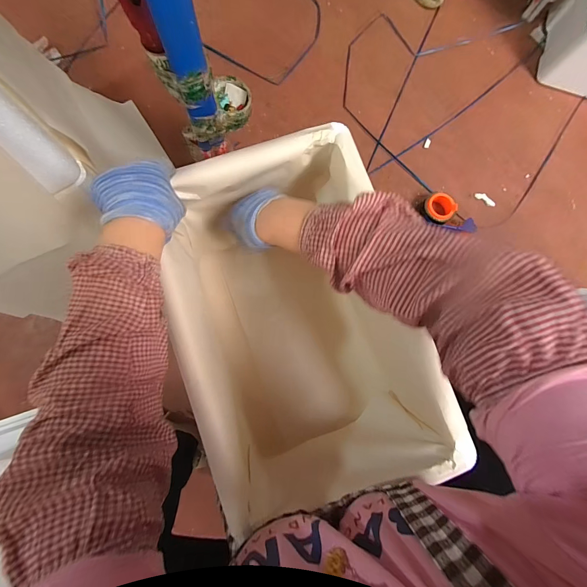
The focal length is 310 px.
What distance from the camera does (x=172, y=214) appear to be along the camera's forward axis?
35.0 centimetres

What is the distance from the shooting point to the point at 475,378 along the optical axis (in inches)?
8.74

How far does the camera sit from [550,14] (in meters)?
1.145

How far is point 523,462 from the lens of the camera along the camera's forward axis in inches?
7.62

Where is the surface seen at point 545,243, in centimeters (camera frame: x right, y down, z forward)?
(81.0, -16.0, 97.9)

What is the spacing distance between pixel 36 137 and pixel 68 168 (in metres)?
0.063

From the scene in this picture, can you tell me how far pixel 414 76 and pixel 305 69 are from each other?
14.93 inches

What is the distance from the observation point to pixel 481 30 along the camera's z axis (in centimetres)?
108.4

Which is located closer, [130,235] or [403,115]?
[130,235]

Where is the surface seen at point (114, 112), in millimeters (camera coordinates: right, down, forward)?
(-485, -490, 827)

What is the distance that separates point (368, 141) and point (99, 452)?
1011 mm

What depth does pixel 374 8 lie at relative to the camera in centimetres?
104.4

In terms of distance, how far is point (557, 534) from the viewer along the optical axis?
159 millimetres

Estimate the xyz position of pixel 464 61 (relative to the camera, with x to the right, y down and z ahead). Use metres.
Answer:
(0.597, -0.812, 1.069)

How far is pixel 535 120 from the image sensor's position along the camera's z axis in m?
1.076

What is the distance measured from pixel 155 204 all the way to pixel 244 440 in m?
0.329

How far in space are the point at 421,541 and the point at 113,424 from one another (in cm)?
25.7

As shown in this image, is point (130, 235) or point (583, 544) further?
point (130, 235)

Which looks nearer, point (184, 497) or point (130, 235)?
point (130, 235)

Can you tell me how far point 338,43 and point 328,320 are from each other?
3.302ft

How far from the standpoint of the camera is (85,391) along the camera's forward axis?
257mm

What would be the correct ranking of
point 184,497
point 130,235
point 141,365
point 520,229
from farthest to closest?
1. point 520,229
2. point 184,497
3. point 130,235
4. point 141,365

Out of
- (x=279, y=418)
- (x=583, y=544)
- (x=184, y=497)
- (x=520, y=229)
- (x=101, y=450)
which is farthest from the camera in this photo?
(x=520, y=229)
